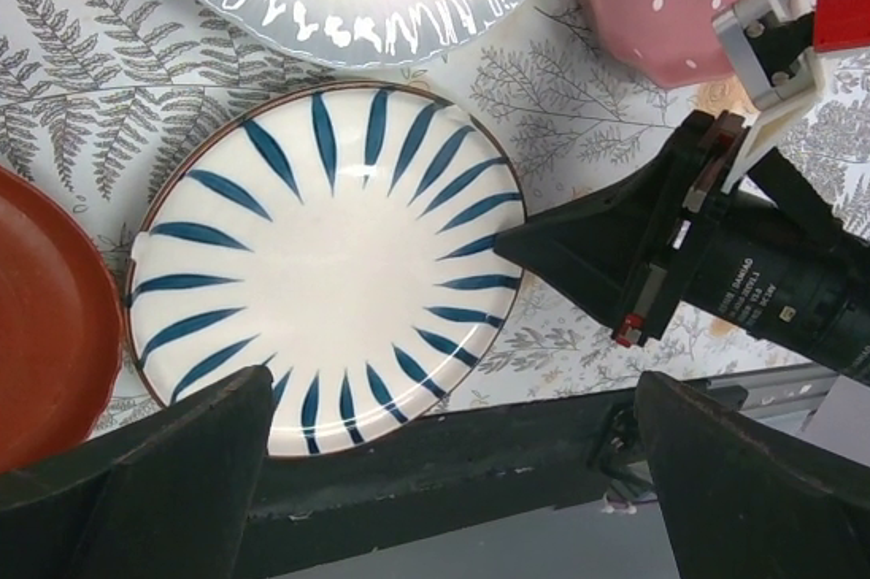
The striped plate located at (326, 264) lies ahead of the gripper tips, along the gripper axis, by 130 mm.
The TCP must translate sideways to align with the striped plate located at (326, 264), by 65 mm left.
